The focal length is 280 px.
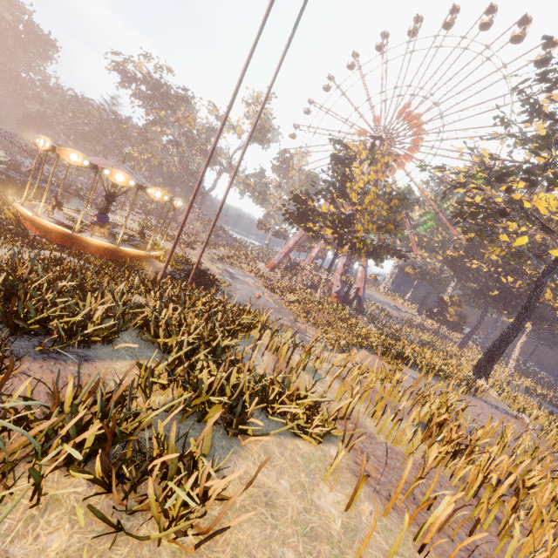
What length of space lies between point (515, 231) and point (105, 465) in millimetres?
37543

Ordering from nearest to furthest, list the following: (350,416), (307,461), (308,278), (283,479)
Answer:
1. (283,479)
2. (307,461)
3. (350,416)
4. (308,278)

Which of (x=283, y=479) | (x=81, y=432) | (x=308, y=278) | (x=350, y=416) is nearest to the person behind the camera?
(x=81, y=432)

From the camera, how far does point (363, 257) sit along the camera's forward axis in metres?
28.1

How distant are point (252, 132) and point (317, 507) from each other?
13156mm

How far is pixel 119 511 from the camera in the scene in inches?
135

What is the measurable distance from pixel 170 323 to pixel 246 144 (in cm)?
885

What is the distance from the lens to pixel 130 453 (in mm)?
3920

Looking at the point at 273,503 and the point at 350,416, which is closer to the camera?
the point at 273,503

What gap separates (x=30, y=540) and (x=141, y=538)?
1.10 meters

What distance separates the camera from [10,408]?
393cm

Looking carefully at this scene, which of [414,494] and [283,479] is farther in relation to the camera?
[414,494]

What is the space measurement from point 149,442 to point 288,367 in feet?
19.3

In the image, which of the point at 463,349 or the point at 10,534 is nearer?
the point at 10,534

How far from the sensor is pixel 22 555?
9.11ft

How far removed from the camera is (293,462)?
5609 mm

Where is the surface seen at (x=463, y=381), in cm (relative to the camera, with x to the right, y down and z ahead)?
(1324, 736, 2003)

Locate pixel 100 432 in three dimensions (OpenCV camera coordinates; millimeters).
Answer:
(-2420, 2077, 3787)

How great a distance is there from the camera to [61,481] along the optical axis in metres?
3.54

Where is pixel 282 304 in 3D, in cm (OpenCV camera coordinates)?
(32, 267, 2895)

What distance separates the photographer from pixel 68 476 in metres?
3.62

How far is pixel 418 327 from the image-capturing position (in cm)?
5500

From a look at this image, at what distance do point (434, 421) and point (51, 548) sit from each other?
9721 mm
